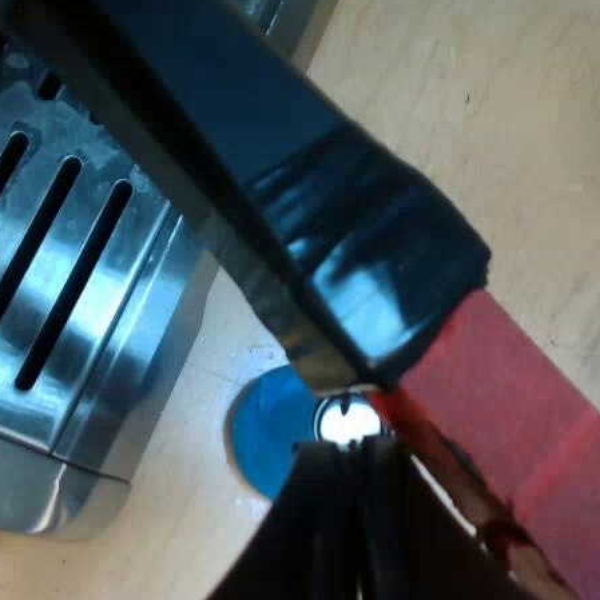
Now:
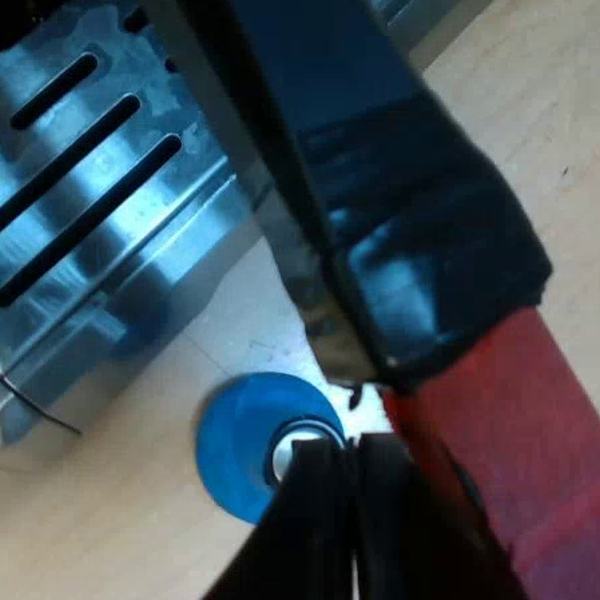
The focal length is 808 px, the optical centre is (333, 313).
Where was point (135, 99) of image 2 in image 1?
[75, 160]
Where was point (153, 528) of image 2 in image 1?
[223, 546]
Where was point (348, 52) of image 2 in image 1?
moved
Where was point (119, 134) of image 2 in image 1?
[72, 196]
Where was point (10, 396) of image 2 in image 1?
[63, 467]
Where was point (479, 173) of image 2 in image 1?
moved
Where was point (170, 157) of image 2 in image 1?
[126, 201]
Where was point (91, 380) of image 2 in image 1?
[128, 427]
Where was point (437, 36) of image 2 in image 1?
[319, 14]
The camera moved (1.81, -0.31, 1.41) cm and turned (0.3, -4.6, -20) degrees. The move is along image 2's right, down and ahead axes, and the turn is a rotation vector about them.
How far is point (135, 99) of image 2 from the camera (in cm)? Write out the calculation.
Same point in image 1: (75, 160)
Lens distortion: small
Without the rotation = (75, 160) rotated by (-0.3, 4.6, 20) degrees = (209, 101)
Shift in x = 209 − 135 = 74 px
Pixels from centre = 209 − 333 = -124 px
Depth = (focal length × move right − pixels from centre × move ahead) / shift = (808 × 1.81 − (-124) × 1.41) / 74 = (1462.48 − (-174.84)) / 74 = 1637.32 / 74 = 22.1 cm
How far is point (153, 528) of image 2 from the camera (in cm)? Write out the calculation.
Same point in image 1: (223, 546)
Lens distortion: small
Without the rotation = (223, 546) rotated by (-0.3, 4.6, 20) degrees = (214, 508)
Shift in x = 214 − 153 = 61 px
Pixels from centre = 214 − 333 = -119 px
Depth = (focal length × move right − pixels from centre × move ahead) / shift = (808 × 1.81 − (-119) × 1.41) / 61 = (1462.48 − (-167.79)) / 61 = 1630.27 / 61 = 26.7 cm
